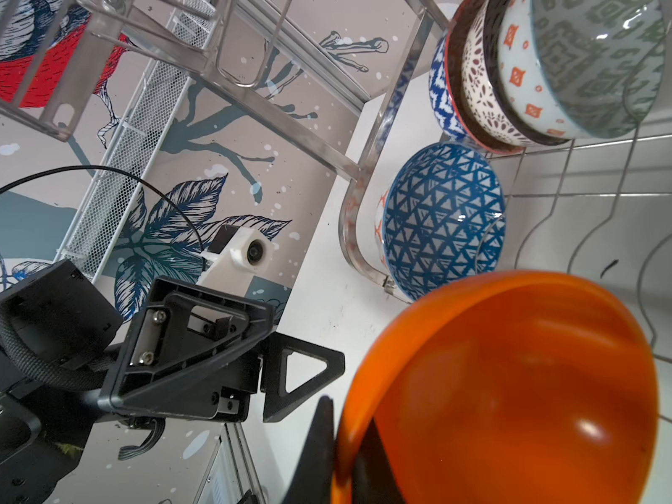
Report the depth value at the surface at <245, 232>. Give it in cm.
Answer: 24.7cm.
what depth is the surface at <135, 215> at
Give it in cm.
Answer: 52.5cm.
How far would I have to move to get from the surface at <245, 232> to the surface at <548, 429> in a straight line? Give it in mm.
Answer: 227mm.
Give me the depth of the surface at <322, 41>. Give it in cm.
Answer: 58.3cm.
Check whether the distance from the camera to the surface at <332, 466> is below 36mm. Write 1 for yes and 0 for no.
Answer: 0
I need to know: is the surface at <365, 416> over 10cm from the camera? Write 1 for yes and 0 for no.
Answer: 0
